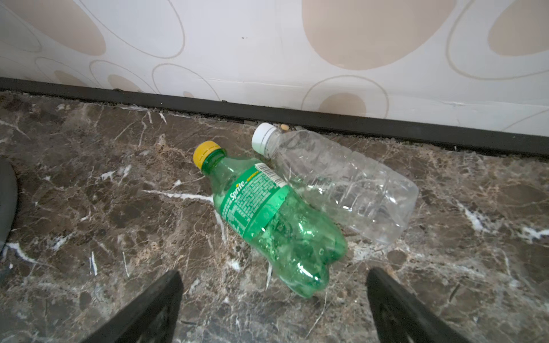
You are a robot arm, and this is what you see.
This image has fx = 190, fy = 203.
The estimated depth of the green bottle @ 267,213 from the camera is 15.1 cm.
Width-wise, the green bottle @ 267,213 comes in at 5.6 cm.
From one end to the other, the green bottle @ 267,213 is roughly 15.6 cm.
